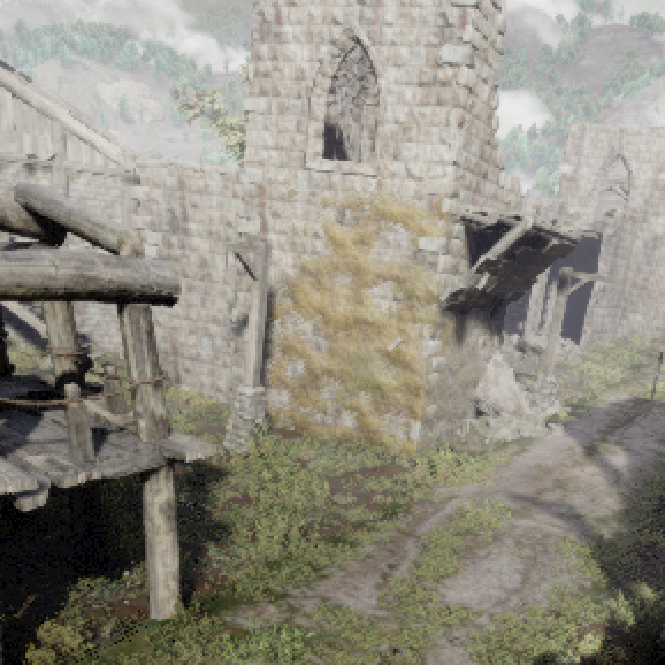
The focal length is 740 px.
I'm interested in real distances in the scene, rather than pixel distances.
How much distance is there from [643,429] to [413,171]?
11.2m

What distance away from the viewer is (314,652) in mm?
9560

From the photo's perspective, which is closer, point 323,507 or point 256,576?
point 256,576

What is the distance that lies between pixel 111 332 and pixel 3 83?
355 inches

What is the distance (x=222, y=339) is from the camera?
23537mm

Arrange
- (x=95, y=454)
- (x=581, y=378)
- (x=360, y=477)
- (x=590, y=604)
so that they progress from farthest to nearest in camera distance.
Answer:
(x=581, y=378) > (x=360, y=477) > (x=590, y=604) > (x=95, y=454)

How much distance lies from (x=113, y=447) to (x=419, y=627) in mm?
4930

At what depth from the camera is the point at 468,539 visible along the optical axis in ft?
44.0

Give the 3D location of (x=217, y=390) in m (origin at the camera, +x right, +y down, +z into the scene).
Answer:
(-3.47, 1.94, 23.74)

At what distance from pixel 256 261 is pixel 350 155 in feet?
24.7

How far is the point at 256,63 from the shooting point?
20861 mm

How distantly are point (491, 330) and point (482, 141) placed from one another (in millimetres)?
5761

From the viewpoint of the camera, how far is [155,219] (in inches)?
964

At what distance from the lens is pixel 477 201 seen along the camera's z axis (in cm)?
1990

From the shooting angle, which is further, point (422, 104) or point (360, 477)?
point (422, 104)

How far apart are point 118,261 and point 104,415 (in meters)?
2.35

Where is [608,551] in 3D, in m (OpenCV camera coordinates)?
(5.50, 4.32, 13.58)

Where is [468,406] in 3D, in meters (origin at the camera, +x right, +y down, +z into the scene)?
(4.15, 2.26, 21.87)

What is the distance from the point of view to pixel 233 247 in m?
18.2

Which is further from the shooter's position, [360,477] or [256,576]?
[360,477]

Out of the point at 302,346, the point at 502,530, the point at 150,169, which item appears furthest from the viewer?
the point at 150,169

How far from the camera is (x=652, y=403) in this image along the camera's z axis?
25890mm

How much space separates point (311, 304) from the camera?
66.6 ft
